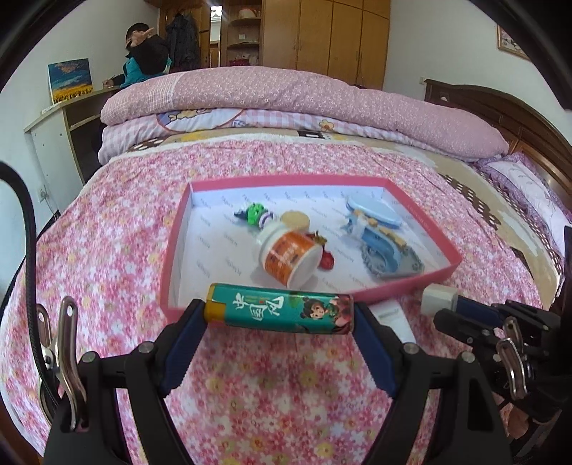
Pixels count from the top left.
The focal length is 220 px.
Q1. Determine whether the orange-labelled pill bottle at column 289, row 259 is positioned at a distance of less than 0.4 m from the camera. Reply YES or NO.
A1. YES

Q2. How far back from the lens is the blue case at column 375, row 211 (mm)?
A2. It's 245 mm away.

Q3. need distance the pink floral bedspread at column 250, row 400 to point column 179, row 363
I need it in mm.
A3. Straight line: 77 mm.

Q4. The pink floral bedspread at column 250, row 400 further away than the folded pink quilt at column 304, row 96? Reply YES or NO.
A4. NO

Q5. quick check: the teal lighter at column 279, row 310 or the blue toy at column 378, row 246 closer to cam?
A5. It looks like the teal lighter is nearer.

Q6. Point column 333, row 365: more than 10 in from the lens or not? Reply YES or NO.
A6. NO

